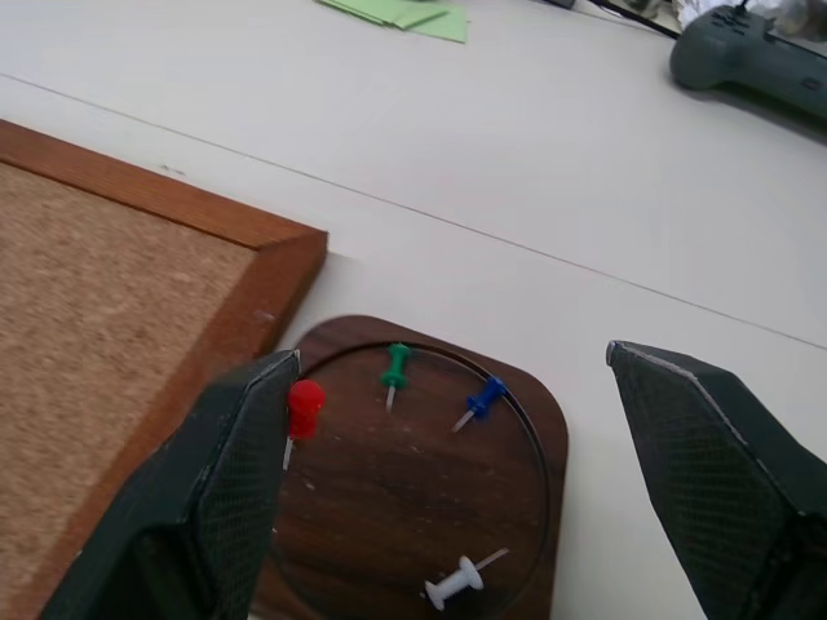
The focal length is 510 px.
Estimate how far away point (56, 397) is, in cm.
13.4
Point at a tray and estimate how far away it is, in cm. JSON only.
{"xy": [427, 517], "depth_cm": 13.6}
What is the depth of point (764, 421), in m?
0.07
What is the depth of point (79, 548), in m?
0.11
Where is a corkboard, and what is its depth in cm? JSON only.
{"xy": [116, 284], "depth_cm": 15.8}
